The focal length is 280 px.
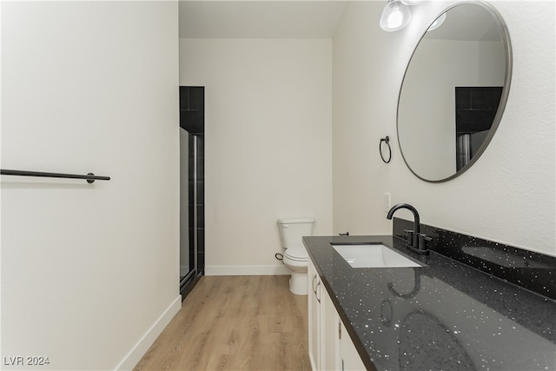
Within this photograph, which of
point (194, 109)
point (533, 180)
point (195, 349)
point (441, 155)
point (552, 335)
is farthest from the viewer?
point (194, 109)

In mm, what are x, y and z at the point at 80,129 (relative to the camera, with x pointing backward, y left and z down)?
(-1231, 873, -246)

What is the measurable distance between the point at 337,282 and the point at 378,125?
1.40 metres

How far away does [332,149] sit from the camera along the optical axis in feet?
11.0

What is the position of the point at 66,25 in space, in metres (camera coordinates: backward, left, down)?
(-1.15, 0.88, -0.66)

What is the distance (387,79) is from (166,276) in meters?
2.11

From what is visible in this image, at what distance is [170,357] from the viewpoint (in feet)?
5.67

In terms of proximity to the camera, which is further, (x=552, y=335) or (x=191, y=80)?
(x=191, y=80)

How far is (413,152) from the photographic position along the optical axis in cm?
149

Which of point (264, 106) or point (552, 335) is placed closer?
point (552, 335)

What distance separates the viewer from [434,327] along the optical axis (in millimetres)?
585

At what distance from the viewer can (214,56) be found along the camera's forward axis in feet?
10.9

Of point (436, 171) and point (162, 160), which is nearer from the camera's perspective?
point (436, 171)

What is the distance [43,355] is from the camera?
1.02 meters

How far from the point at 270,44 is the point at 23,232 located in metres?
3.11

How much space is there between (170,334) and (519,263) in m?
2.06

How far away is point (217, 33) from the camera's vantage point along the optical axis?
3.19 m

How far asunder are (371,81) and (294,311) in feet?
6.36

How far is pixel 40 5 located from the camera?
1.04m

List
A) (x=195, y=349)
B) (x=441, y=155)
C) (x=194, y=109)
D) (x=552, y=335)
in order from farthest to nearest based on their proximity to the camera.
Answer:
(x=194, y=109) > (x=195, y=349) > (x=441, y=155) > (x=552, y=335)

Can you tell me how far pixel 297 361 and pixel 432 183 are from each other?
4.23 ft

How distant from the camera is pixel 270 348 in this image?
71.7 inches

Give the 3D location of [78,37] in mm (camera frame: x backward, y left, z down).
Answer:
(-1221, 873, -646)
